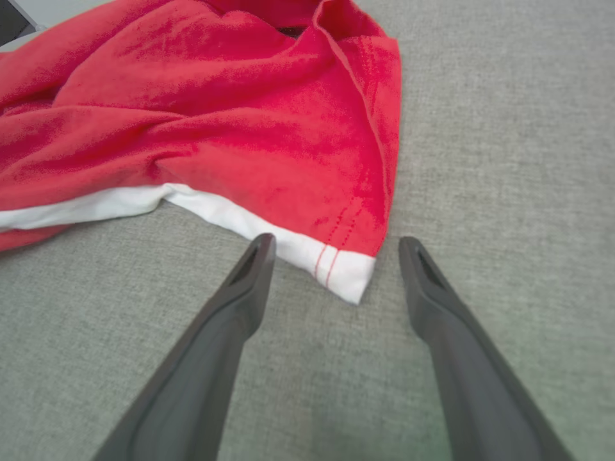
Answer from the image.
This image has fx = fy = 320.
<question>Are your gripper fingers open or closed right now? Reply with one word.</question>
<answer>Open</answer>
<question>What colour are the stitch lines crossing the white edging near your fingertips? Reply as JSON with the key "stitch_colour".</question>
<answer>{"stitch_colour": "red"}</answer>
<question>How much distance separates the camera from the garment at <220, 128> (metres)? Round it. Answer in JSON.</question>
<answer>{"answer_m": 0.14}</answer>
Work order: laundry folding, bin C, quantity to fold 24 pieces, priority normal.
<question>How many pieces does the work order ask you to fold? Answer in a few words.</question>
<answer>24 pieces</answer>
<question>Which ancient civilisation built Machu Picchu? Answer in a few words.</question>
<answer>The Inca</answer>
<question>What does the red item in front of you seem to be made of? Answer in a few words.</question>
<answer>Soft fabric</answer>
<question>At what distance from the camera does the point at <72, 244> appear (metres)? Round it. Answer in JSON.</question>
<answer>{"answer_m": 0.16}</answer>
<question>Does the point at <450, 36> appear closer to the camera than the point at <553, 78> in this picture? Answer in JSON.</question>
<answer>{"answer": false}</answer>
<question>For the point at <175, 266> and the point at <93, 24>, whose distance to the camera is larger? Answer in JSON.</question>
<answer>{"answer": "point at <93, 24>"}</answer>
